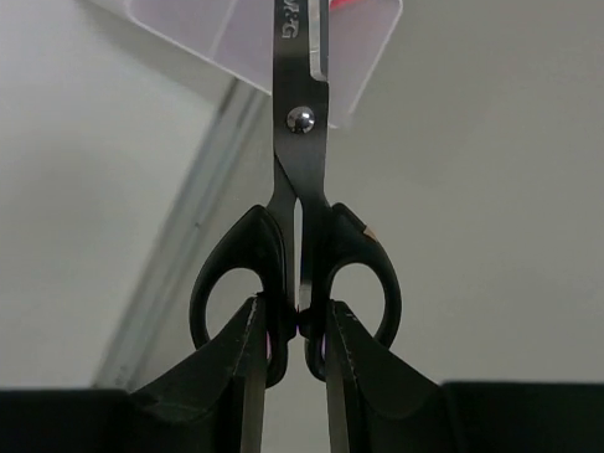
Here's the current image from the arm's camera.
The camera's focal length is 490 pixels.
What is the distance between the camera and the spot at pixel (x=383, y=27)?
~0.337 m

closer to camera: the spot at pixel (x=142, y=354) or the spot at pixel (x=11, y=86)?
The spot at pixel (x=11, y=86)

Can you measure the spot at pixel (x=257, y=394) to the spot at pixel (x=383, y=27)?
~0.301 m

